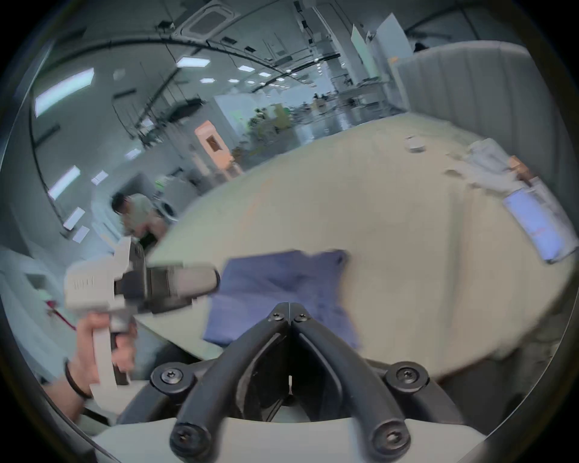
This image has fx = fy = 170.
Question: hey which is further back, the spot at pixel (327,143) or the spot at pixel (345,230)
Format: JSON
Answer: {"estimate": "spot at pixel (327,143)"}

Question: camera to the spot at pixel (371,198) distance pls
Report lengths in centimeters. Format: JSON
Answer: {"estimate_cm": 34.1}

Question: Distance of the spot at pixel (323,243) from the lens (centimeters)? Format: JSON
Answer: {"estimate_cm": 32.3}

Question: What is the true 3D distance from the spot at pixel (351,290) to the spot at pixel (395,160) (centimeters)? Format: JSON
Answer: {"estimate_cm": 38.7}

